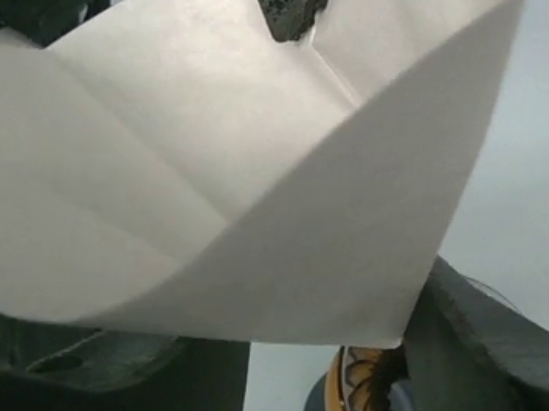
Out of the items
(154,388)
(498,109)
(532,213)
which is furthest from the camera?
(498,109)

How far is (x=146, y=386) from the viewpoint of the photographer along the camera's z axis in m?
0.070

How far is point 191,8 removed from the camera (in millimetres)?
129

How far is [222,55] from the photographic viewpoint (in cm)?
12.5

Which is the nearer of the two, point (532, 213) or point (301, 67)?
point (301, 67)

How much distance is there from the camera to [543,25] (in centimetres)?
67.6

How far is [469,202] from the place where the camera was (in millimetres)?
564

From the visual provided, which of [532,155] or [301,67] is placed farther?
[532,155]

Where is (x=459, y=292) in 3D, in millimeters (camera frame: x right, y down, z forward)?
(32, 15, 103)

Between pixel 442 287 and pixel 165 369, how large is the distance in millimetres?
52

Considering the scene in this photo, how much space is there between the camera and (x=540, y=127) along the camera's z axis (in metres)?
0.611

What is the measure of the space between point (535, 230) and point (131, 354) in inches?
21.47

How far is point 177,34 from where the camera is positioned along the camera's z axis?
0.423ft

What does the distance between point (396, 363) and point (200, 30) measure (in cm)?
27.3

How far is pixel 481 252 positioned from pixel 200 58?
471mm

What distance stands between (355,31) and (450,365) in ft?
0.210

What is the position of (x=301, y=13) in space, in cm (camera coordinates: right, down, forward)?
(0.5, -3.6, 11.3)

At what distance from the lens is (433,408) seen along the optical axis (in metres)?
0.097

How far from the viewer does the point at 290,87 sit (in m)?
0.121

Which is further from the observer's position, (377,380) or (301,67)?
(377,380)

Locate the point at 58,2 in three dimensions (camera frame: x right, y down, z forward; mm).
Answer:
(-164, -155, 471)

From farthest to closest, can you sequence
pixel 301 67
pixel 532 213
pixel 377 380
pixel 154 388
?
1. pixel 532 213
2. pixel 377 380
3. pixel 301 67
4. pixel 154 388

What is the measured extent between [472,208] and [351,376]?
31.0cm
